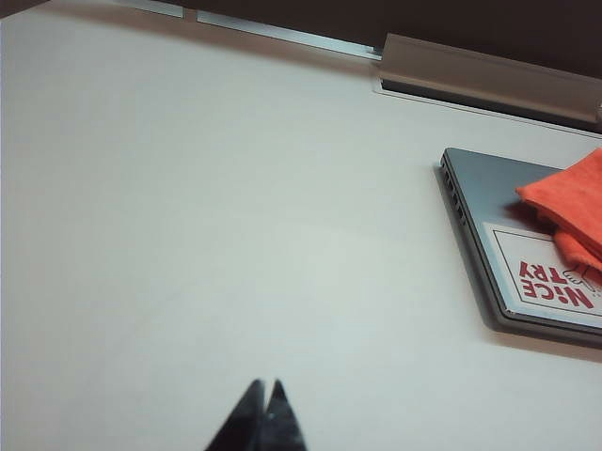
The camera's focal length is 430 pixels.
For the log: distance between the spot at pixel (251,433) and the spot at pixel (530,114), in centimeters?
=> ~70.3 centimeters
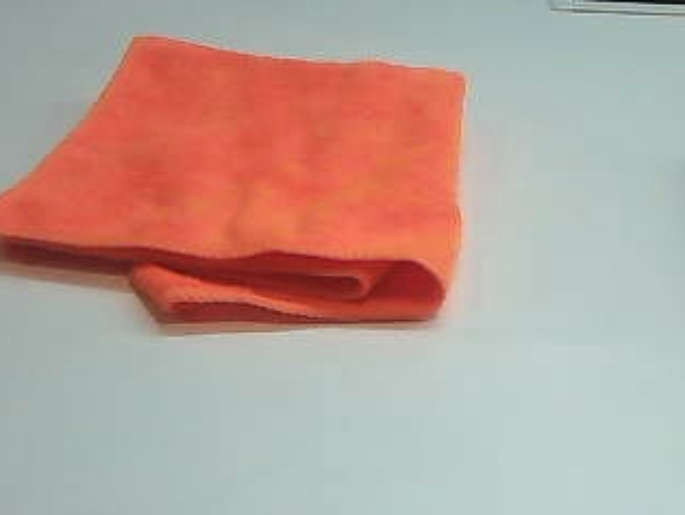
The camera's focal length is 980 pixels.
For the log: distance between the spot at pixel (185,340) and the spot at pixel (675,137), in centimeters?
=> ~25.5 centimeters
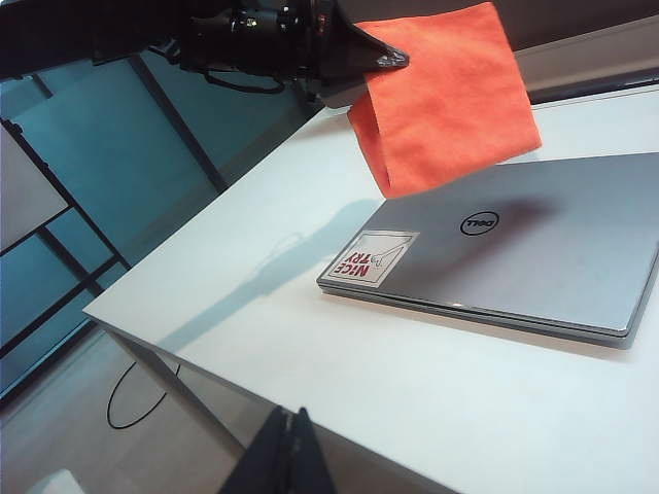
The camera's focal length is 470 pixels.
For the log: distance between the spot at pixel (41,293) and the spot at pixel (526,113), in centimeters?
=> ~293.9 centimeters
